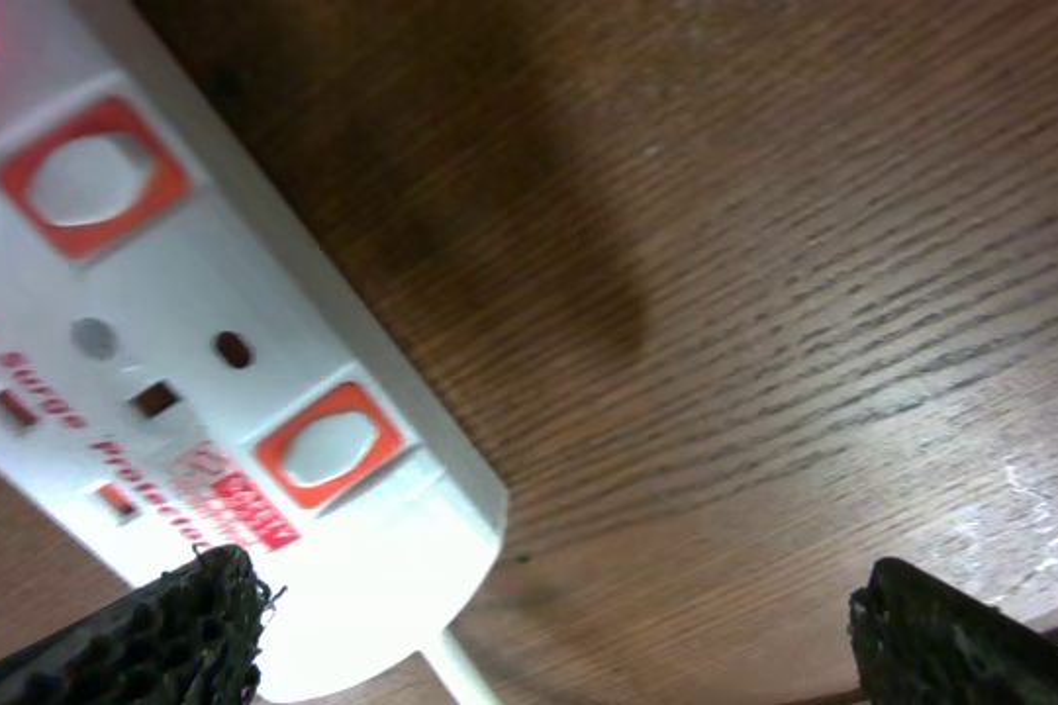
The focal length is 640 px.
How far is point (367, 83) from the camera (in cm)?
11.0
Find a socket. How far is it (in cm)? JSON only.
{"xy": [200, 335], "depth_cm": 10.2}
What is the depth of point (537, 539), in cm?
15.1
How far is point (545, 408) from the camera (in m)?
0.136
